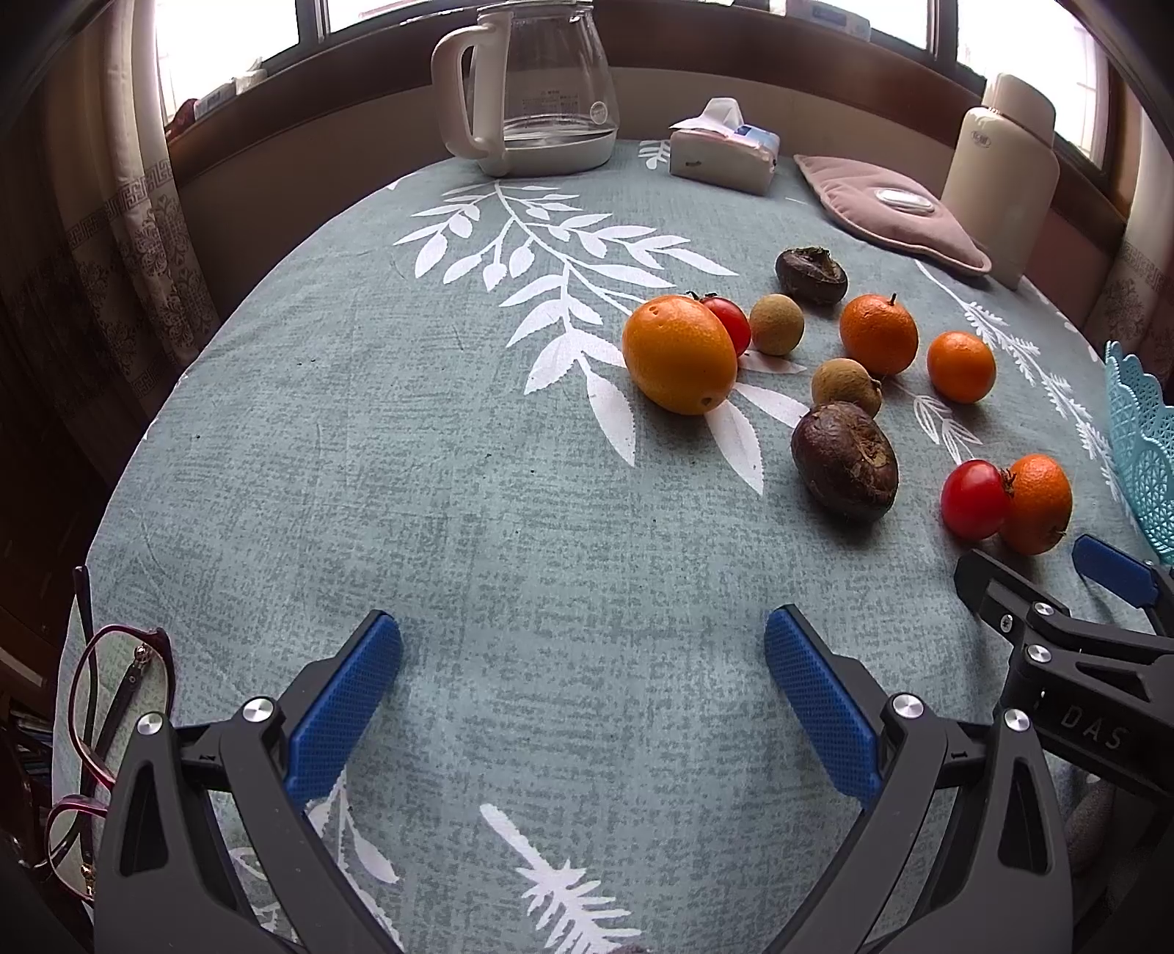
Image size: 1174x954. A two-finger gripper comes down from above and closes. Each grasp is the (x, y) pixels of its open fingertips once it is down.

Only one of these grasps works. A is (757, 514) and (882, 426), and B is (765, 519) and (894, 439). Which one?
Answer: B

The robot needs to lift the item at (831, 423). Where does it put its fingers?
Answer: [[768, 419], [909, 529]]

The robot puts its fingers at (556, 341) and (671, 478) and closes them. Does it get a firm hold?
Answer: No

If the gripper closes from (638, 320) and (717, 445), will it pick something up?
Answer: Yes

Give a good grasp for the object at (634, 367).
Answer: [[589, 357], [760, 392]]

